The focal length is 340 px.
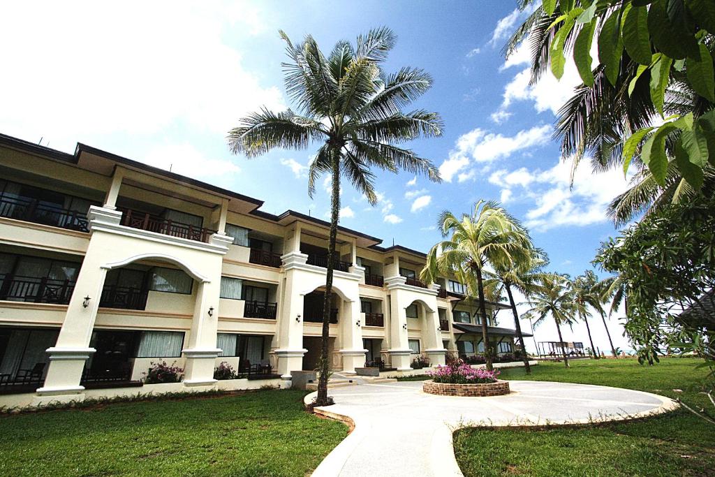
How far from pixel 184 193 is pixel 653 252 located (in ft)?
55.2

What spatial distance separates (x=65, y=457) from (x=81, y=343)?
7.45 m

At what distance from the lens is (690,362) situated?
2631cm

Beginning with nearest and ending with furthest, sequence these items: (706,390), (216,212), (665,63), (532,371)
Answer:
(665,63)
(706,390)
(216,212)
(532,371)

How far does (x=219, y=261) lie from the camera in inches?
617

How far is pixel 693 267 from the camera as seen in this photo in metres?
4.66

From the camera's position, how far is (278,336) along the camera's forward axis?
17531mm

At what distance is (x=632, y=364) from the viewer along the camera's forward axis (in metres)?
26.3

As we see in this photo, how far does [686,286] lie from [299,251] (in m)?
16.1

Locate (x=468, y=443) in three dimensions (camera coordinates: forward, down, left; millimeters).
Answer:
(5750, 3523, -1911)

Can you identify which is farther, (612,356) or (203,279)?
(612,356)

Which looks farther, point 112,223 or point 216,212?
point 216,212

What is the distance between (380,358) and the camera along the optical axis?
2278 centimetres

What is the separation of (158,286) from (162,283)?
0.22 metres

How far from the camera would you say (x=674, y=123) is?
135 centimetres

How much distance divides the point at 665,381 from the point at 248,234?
66.6 ft

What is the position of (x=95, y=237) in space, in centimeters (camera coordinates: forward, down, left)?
(1259, -5, 985)

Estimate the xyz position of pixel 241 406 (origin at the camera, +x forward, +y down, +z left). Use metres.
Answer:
(10.56, 5.28, 3.64)

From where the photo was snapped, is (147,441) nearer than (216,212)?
Yes

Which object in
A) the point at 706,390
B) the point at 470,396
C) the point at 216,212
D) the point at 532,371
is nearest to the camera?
the point at 706,390

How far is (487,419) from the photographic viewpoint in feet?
24.3

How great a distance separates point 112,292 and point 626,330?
55.5ft

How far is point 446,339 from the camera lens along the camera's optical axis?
28.2 m
